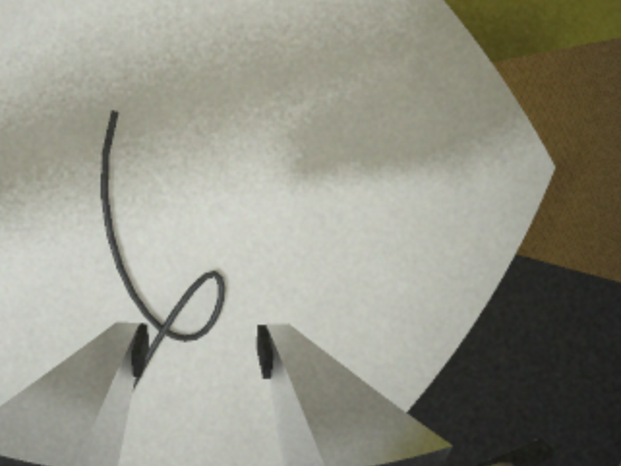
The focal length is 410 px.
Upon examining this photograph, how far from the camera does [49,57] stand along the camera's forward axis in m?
0.168

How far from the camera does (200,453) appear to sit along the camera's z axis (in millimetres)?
264

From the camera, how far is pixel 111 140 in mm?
190

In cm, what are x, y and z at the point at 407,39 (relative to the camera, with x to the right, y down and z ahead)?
(7.4, -13.0, 26.0)

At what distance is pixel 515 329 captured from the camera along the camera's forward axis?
0.575m

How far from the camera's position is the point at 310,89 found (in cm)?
23.6

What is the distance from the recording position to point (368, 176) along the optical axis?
266 millimetres

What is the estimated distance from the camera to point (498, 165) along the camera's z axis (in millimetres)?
322

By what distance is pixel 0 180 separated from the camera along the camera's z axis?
172 millimetres

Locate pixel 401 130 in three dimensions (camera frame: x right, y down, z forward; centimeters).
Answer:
(6.4, -6.7, 27.0)

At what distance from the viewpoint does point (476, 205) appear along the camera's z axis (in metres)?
0.318
